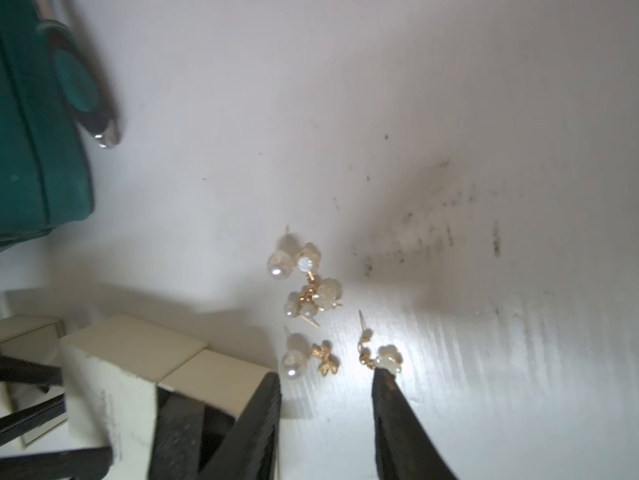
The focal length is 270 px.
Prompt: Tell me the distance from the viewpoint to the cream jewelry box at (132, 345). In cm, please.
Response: I'd say 15.6 centimetres.

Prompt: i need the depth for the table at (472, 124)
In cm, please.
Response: I'd say 9.7 centimetres.

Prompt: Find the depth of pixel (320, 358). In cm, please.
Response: Pixel (320, 358) sits about 13.3 centimetres away.

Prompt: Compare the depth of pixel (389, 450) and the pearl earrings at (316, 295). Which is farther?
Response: I'd go with the pearl earrings at (316, 295).

